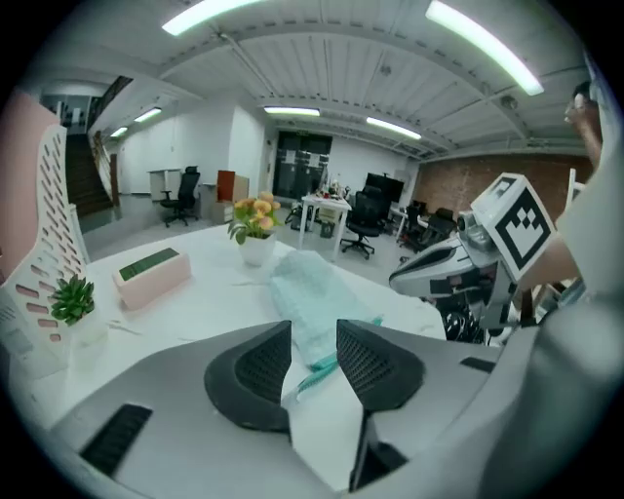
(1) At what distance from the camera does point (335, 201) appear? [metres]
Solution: about 2.09 meters
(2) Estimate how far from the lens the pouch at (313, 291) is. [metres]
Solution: about 0.23 meters
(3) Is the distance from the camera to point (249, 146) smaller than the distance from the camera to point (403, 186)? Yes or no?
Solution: yes
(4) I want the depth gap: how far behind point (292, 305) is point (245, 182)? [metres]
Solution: about 2.82 meters
